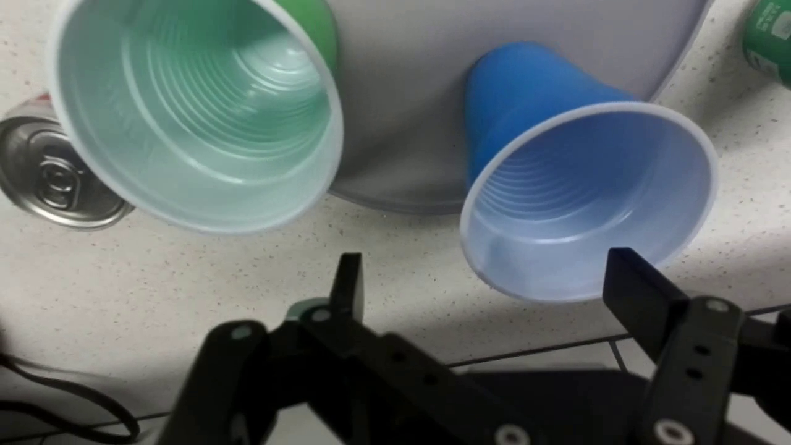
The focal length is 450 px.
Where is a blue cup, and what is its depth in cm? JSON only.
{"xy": [591, 181], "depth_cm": 19.7}
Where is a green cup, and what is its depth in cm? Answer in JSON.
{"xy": [196, 99], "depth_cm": 18.5}
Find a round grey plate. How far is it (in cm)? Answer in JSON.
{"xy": [413, 41], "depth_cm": 23.9}
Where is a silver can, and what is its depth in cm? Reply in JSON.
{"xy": [50, 184], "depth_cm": 17.5}
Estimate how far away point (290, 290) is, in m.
0.354
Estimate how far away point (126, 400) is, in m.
0.452
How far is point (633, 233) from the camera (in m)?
0.182
